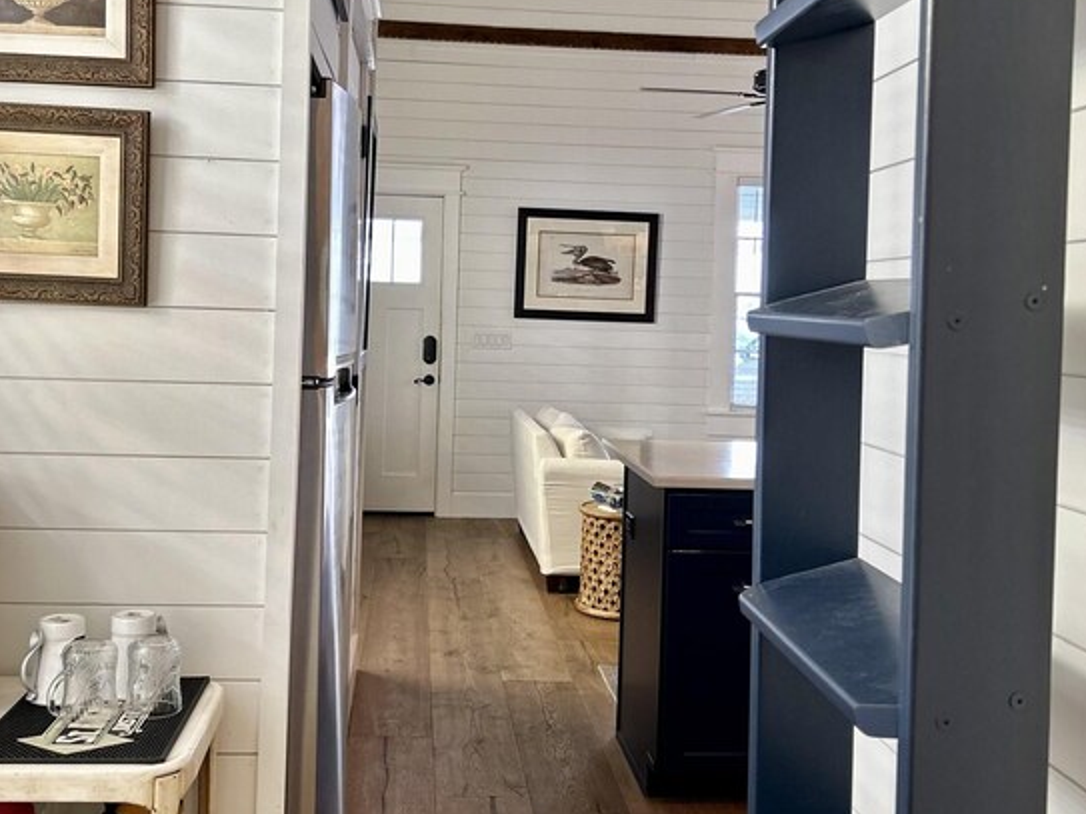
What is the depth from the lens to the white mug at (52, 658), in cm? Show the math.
Opposite edges: (68, 612), (30, 702)
Physical size across the line of sight ~ 14.7 cm
Size in the image = sqrt((68 - 30)**2 + (702 - 612)**2) = 98 px
Focal length ~ 1270 px
Depth = focal length * physical size / size in the image = 1270 * 14.7 / 98 = 190.5 cm
